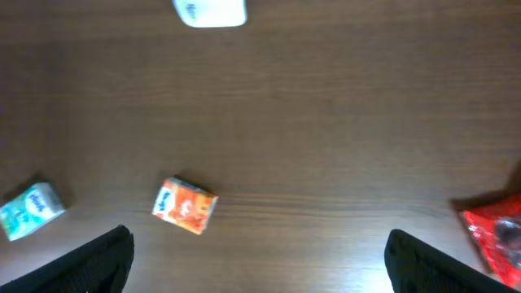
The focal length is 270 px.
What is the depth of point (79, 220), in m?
0.396
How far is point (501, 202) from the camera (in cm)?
34.4
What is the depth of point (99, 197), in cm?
39.4
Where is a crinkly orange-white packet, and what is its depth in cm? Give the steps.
Position in the image: (185, 203)
Edges: (158, 194), (210, 216)
Apparent size = sqrt((210 - 158)^2 + (216 - 194)^2) = 56 px
Real size ≈ 7.8 cm
Distance from the camera = focal length * real size / apparent size = 270 * 7.8 / 56 = 37.6 cm
